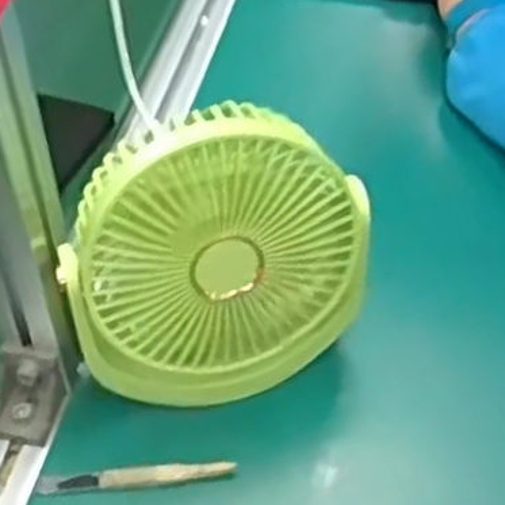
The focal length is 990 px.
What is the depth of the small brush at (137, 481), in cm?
55.0
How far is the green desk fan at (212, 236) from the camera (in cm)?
53.1
